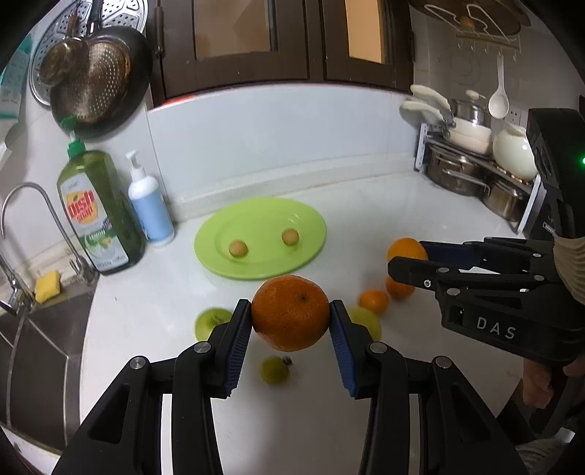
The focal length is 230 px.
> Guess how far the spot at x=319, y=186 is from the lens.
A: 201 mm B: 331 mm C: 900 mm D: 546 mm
D
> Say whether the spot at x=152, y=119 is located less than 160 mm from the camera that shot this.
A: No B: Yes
A
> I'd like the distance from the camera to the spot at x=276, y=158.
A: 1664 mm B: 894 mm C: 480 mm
C
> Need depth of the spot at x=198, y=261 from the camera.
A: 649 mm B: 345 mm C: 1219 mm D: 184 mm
B
